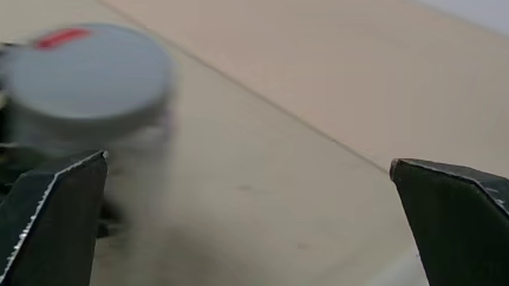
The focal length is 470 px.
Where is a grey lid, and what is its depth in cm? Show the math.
Pixel: (99, 78)
Edge pixels: (11, 56), (167, 97)
Span in pixels = √((167 − 11)² + (97 − 56)²) = 161 px
True span ≈ 5.0 cm
Depth = focal length × true span ÷ span in pixels = 470 × 5.0 ÷ 161 = 14.6 cm
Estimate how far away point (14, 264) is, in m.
0.060
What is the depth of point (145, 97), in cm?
14.2
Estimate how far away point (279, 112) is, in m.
0.355
